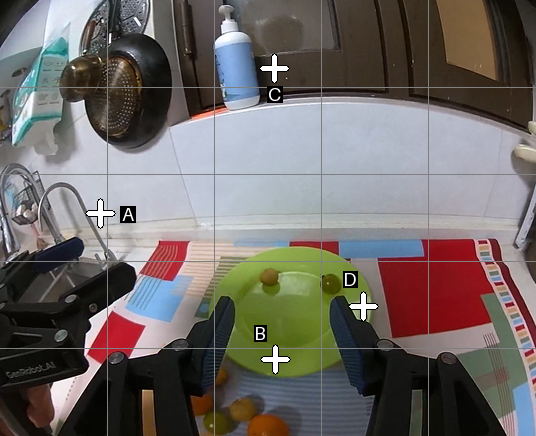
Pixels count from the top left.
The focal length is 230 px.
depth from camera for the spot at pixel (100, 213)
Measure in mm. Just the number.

504

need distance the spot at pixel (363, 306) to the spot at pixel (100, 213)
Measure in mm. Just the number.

647

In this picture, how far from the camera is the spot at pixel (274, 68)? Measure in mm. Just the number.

331

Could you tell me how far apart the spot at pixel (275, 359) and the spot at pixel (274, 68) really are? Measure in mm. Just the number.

430

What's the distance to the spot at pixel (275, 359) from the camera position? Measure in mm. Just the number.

219

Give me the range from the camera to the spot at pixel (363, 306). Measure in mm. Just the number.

255

